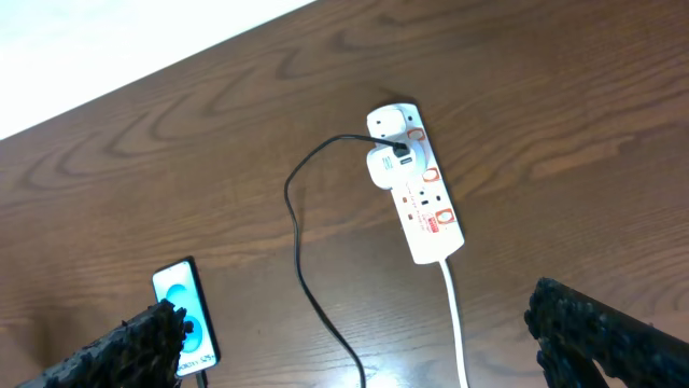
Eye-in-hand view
depth separation the strip at (x=424, y=205) to the spot at (x=60, y=255) - 0.166 metres.
farther object (the spot at (x=45, y=157) | the spot at (x=294, y=37)) - The spot at (x=45, y=157).
the spot at (x=117, y=234) distance to camera - 0.573 metres.
nearer the camera, the spot at (x=591, y=198) or the spot at (x=231, y=370) - The spot at (x=591, y=198).
nearer to lens (the phone at (x=190, y=313) / the spot at (x=543, y=204)) - The spot at (x=543, y=204).
